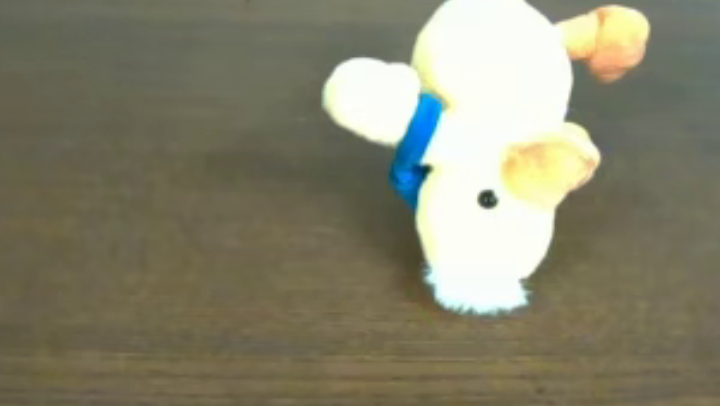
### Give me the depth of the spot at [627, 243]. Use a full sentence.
The distance between the camera and the spot at [627, 243] comes out to 30.4 centimeters.

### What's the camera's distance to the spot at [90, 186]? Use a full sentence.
In this image, the depth of the spot at [90, 186] is roughly 33.3 centimeters.

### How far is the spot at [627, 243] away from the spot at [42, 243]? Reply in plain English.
Straight-line distance, the spot at [627, 243] to the spot at [42, 243]: 22.9 centimeters.

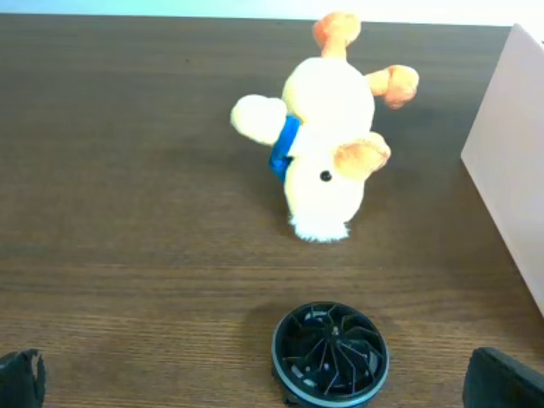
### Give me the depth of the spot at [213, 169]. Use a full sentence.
The distance between the camera and the spot at [213, 169] comes out to 32.8 centimeters.

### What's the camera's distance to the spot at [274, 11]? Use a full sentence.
In this image, the depth of the spot at [274, 11] is roughly 55.3 centimeters.

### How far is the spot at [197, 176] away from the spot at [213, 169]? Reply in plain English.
Straight-line distance, the spot at [197, 176] to the spot at [213, 169]: 1.4 centimeters.

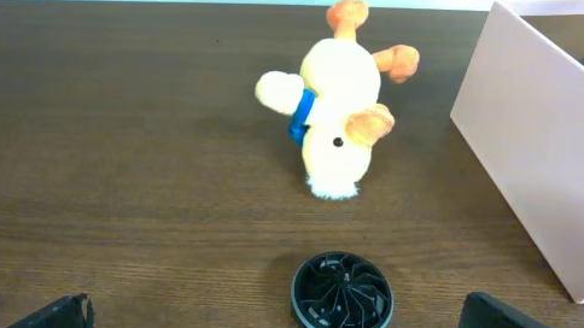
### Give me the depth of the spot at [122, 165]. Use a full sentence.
The distance between the camera and the spot at [122, 165] comes out to 29.6 centimeters.

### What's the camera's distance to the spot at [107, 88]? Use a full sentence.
In this image, the depth of the spot at [107, 88] is roughly 37.7 centimeters.

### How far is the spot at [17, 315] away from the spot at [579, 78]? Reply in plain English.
Straight-line distance, the spot at [17, 315] to the spot at [579, 78]: 32.8 centimeters.

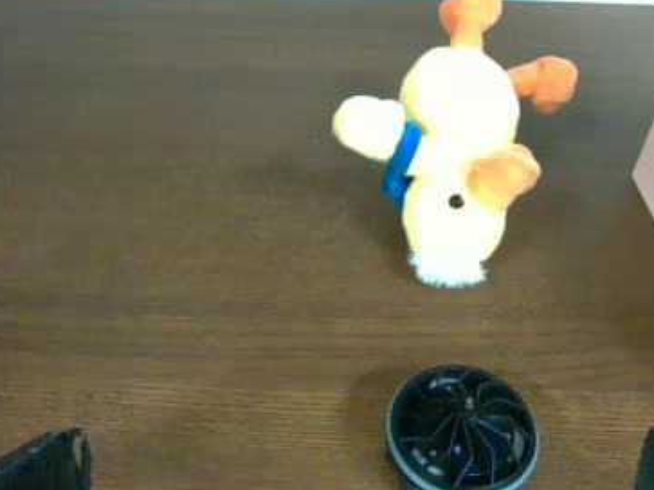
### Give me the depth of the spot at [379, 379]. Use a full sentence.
The distance between the camera and the spot at [379, 379] comes out to 23.8 centimeters.

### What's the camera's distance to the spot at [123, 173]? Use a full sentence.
In this image, the depth of the spot at [123, 173] is roughly 34.9 centimeters.

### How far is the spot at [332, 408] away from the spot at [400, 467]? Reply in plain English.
Straight-line distance, the spot at [332, 408] to the spot at [400, 467]: 4.7 centimeters.

